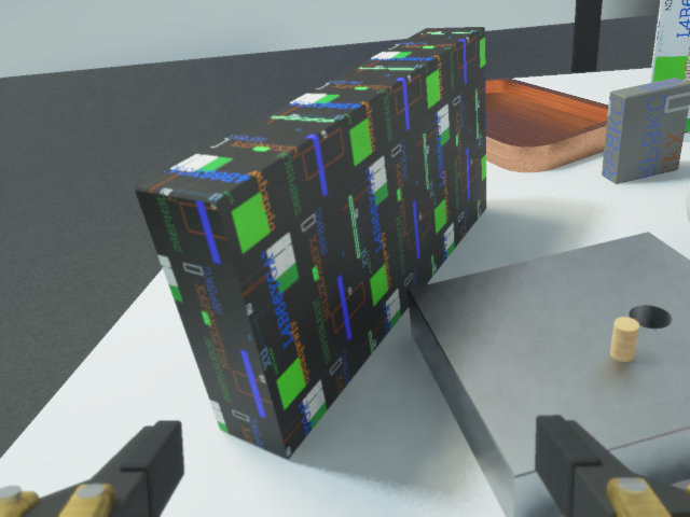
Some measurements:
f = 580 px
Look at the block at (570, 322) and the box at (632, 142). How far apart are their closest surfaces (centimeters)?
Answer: 9.7
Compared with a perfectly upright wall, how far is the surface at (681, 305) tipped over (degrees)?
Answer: 90
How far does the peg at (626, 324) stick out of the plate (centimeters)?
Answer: 1.3
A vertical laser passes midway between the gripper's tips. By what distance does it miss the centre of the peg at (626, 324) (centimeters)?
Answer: 10.1
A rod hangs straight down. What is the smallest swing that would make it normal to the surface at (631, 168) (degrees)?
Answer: 90
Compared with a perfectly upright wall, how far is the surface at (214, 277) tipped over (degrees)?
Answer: 0
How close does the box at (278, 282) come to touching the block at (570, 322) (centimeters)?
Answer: 0.9
